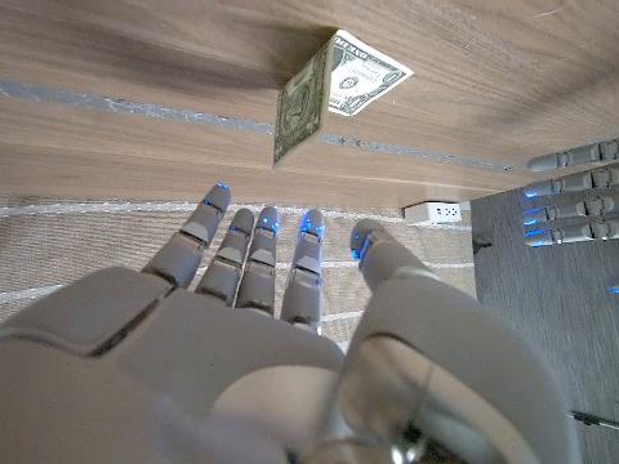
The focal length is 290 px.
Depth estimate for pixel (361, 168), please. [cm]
I'd estimate 44.7 centimeters.
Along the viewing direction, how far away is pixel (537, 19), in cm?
Around 20.6 centimeters.
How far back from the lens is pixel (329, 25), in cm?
Approximately 18.0 centimeters.
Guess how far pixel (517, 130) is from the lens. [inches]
I'd say 15.2 inches.
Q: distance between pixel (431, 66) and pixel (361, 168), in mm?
Around 215 millimeters.
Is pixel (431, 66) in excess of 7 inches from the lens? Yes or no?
Yes.
